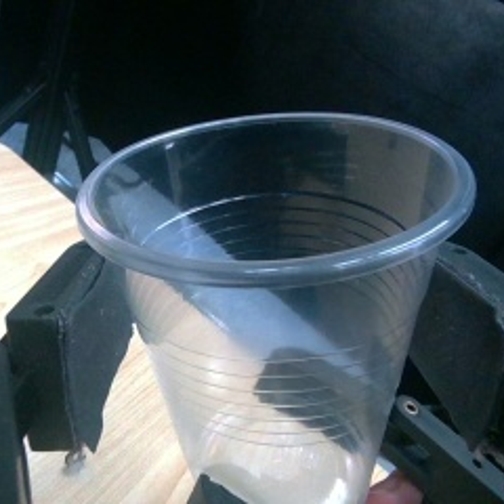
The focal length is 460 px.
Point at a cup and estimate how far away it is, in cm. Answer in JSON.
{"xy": [282, 305], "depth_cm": 6.6}
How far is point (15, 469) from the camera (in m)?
0.049
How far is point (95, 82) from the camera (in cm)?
135.4
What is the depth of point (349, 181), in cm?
11.4
